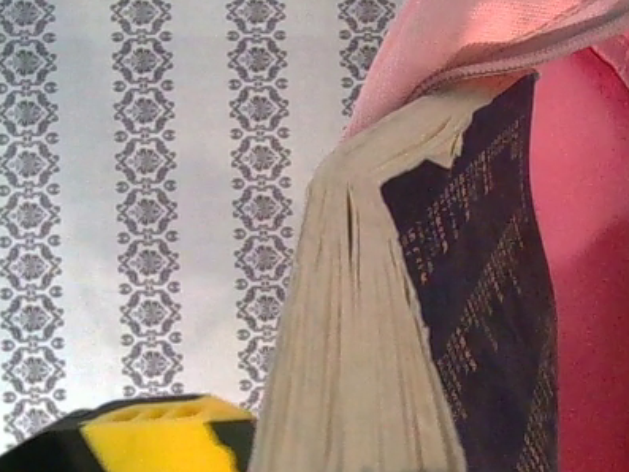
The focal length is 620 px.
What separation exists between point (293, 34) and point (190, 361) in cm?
41.5

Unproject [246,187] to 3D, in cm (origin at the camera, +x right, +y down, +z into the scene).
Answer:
(-8.0, -5.7, 75.7)

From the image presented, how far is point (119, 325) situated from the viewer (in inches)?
29.08

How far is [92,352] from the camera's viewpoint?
73.6 centimetres

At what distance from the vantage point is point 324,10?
77.4 centimetres

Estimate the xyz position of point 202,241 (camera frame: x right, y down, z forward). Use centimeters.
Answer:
(-13.2, 0.7, 75.0)

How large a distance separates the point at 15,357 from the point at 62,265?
11.7 cm

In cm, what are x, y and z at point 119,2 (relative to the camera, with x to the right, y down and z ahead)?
(-23.1, -27.9, 77.4)

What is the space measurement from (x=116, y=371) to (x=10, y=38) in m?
0.410

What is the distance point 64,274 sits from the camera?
743 millimetres

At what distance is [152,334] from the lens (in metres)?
0.738

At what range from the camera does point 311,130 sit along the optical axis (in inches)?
30.08

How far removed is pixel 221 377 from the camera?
0.739m

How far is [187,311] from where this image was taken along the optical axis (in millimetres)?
741

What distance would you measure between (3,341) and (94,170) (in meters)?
0.222

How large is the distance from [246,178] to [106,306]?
220mm

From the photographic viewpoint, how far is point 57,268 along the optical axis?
74.4 cm

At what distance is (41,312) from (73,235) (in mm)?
96
